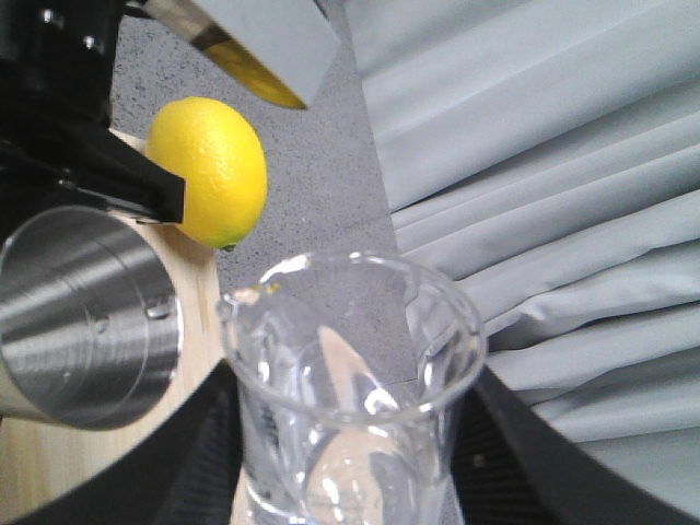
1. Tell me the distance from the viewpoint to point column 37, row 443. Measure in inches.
Roughly 8.6 in
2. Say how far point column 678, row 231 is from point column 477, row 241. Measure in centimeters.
Roughly 18.7 cm
